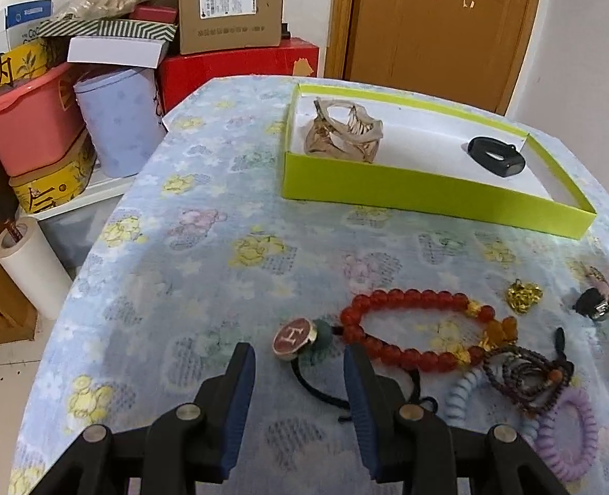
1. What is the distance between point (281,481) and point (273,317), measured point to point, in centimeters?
7.4 cm
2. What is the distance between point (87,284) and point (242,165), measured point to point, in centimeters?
13.9 cm
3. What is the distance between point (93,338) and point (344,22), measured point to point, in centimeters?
100.3 cm
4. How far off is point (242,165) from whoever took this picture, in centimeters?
23.3 cm
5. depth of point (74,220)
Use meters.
0.653 m
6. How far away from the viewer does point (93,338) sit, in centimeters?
12.7 cm
